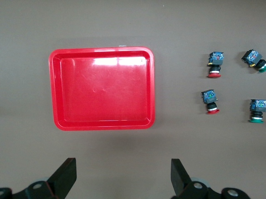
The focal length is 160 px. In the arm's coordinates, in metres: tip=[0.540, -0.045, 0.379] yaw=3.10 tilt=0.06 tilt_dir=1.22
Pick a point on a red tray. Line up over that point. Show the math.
Red tray: at (101, 87)
Going straight down, the gripper lands at: (133, 103)
Error right in the image: about -0.104 m
Error up in the image: about 0.054 m
Image right, in the arm's axes = (cos(yaw), sin(yaw)) = (cos(3.10), sin(3.10)) = (-0.999, 0.042)
Image up, in the arm's axes = (-sin(yaw), cos(yaw)) = (-0.042, -0.999)
Move = error right * image right + error up * image up = -0.104 * (-0.999, 0.042) + 0.054 * (-0.042, -0.999) = (0.102, -0.058) m
Target = tip + move = (0.540, -0.045) + (0.102, -0.058) = (0.642, -0.103) m
Length of the move = sqrt(0.102^2 + (-0.058)^2) = 0.117 m
Lined up before moving (within 0.02 m)? 0.117 >= 0.02, so no
